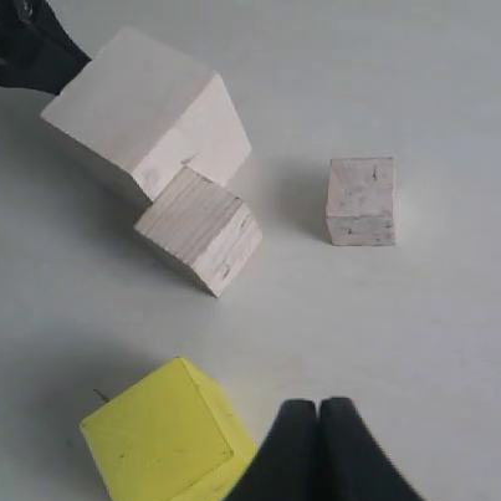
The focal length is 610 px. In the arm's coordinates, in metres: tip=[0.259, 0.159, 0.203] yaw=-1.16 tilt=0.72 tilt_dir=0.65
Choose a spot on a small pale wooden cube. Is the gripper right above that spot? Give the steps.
Small pale wooden cube: at (359, 208)
Spot straight below the gripper: (388, 475)
Gap right in the image ≈ -0.009 m
Gap up in the image ≈ 0.145 m
Image right, in the arm's axes = (cos(yaw), sin(yaw)) = (cos(-1.16), sin(-1.16)) = (0.399, -0.917)
Image up, in the arm's axes = (-sin(yaw), cos(yaw)) = (0.917, 0.399)
Move = gap right · image right + gap up · image up = -0.009 · (0.399, -0.917) + 0.145 · (0.917, 0.399) = (0.129, 0.066) m
Target = tip + move = (0.259, 0.159) + (0.129, 0.066) = (0.388, 0.225) m
Distance to move = √(0.129² + 0.066²) = 0.145 m
Lined up (within 0.02 m)? 0.145 ≥ 0.02, so no
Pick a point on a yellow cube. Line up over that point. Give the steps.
Yellow cube: at (169, 444)
Spot straight below the gripper: (388, 475)
Gap right in the image ≈ -0.101 m
Gap up in the image ≈ 0.012 m
Image right, in the arm's axes = (cos(yaw), sin(yaw)) = (cos(-1.16), sin(-1.16)) = (0.399, -0.917)
Image up, in the arm's axes = (-sin(yaw), cos(yaw)) = (0.917, 0.399)
Move = gap right · image right + gap up · image up = -0.101 · (0.399, -0.917) + 0.012 · (0.917, 0.399) = (-0.029, 0.097) m
Target = tip + move = (0.259, 0.159) + (-0.029, 0.097) = (0.230, 0.256) m
Distance to move = √((-0.029)² + 0.097²) = 0.101 m
Lined up before the move (within 0.02 m)? 0.101 ≥ 0.02, so no
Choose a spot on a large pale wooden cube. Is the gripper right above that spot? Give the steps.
Large pale wooden cube: at (144, 112)
Spot straight below the gripper: (388, 475)
Gap right in the image ≈ -0.129 m
Gap up in the image ≈ 0.196 m
Image right, in the arm's axes = (cos(yaw), sin(yaw)) = (cos(-1.16), sin(-1.16)) = (0.399, -0.917)
Image up, in the arm's axes = (-sin(yaw), cos(yaw)) = (0.917, 0.399)
Move = gap right · image right + gap up · image up = -0.129 · (0.399, -0.917) + 0.196 · (0.917, 0.399) = (0.128, 0.196) m
Target = tip + move = (0.259, 0.159) + (0.128, 0.196) = (0.387, 0.355) m
Distance to move = √(0.128² + 0.196²) = 0.234 m
Lined up (within 0.02 m)? 0.234 ≥ 0.02, so no
